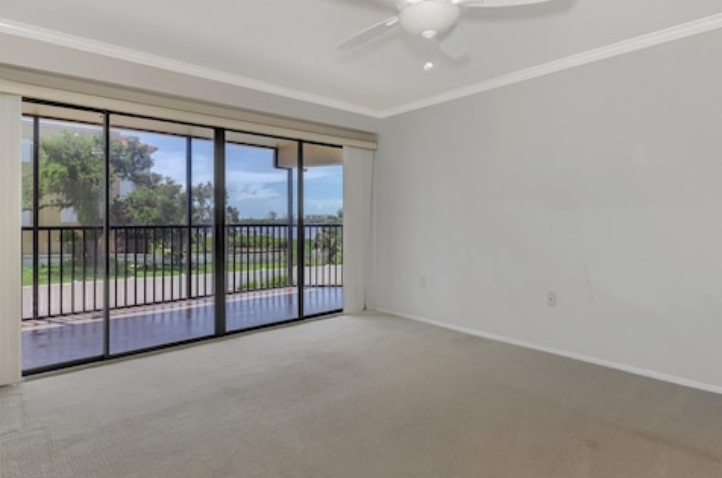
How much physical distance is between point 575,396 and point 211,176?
140 inches

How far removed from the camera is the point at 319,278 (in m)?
6.29

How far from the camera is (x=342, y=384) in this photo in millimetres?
2893

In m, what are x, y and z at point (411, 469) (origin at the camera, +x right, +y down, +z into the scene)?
(0.23, 1.05, 1.93)

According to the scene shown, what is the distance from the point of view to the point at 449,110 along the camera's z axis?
424cm

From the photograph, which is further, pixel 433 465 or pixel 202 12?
pixel 202 12

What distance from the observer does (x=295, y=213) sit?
5264mm

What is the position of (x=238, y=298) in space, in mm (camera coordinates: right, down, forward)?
(-1641, 782, 5512)

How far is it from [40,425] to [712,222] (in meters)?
4.30

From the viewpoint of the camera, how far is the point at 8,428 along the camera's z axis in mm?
2262

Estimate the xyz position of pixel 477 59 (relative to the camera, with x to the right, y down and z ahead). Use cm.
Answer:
(95, -148, 331)

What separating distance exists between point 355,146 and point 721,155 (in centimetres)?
327

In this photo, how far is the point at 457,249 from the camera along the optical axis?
166 inches

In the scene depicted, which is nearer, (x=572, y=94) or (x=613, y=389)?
(x=613, y=389)

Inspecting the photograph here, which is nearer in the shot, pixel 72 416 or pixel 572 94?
pixel 72 416

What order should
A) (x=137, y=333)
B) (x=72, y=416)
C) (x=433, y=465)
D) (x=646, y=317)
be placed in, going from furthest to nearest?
(x=137, y=333) → (x=646, y=317) → (x=72, y=416) → (x=433, y=465)

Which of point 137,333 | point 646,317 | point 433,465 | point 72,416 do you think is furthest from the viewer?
point 137,333

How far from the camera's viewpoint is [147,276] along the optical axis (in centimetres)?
507

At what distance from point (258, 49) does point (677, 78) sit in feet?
9.99

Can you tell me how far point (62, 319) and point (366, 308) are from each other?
3.38 meters

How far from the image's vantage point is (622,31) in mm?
2816

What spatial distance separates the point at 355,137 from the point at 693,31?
10.1 feet

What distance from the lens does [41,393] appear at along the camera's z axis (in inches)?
107
